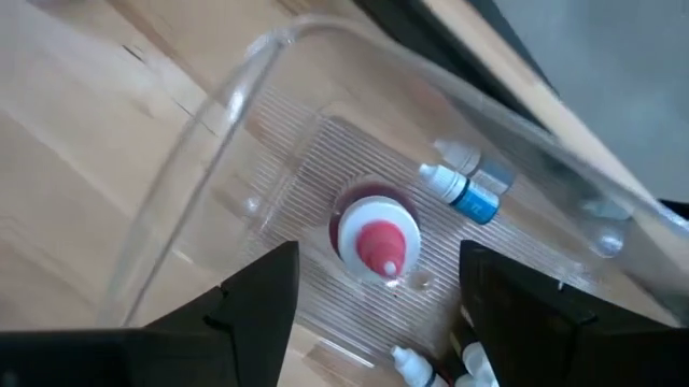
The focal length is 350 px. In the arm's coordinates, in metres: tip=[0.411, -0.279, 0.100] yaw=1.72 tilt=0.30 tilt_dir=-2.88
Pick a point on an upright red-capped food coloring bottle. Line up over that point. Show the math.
Upright red-capped food coloring bottle: pixel (376, 237)
Spot straight below the gripper: (380, 253)
Gap right in the picture ≈ -0.002 m
Gap up in the picture ≈ 0.006 m
Picture right, in the arm's axes = (cos(yaw), sin(yaw)) = (cos(1.72), sin(1.72)) = (-0.149, 0.989)
Picture up, in the arm's axes = (-sin(yaw), cos(yaw)) = (-0.989, -0.149)
Move = gap right × picture right + gap up × picture up = -0.002 × (-0.149, 0.989) + 0.006 × (-0.989, -0.149) = (-0.006, -0.003) m
New position = tip + move = (0.411, -0.279) + (-0.006, -0.003) = (0.405, -0.282) m
Length of the move = √((-0.006)² + (-0.003)²) = 0.007 m
Lined up to begin with (within 0.02 m)? 0.007 < 0.02, so yes
